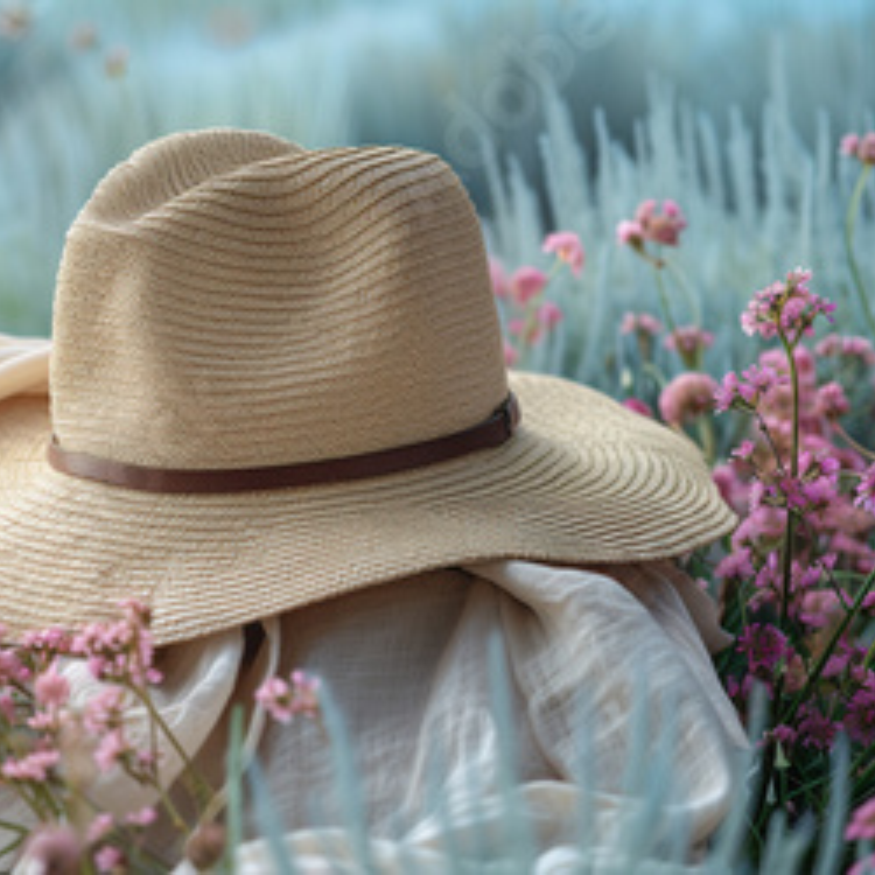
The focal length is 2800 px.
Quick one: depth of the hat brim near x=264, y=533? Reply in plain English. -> The estimated depth of the hat brim near x=264, y=533 from the camera is 43.8 inches.
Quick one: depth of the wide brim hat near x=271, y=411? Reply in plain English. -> The estimated depth of the wide brim hat near x=271, y=411 from the camera is 44.0 inches.
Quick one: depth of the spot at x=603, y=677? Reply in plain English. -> The estimated depth of the spot at x=603, y=677 from the camera is 40.2 inches.
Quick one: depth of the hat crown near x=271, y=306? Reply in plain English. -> The estimated depth of the hat crown near x=271, y=306 from the camera is 44.8 inches.
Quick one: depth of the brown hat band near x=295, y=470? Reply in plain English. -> The estimated depth of the brown hat band near x=295, y=470 from the camera is 44.3 inches.
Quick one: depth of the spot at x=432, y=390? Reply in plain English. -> The estimated depth of the spot at x=432, y=390 from the camera is 44.1 inches.
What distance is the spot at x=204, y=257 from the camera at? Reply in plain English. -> In camera coordinates, the spot at x=204, y=257 has a depth of 44.7 inches.
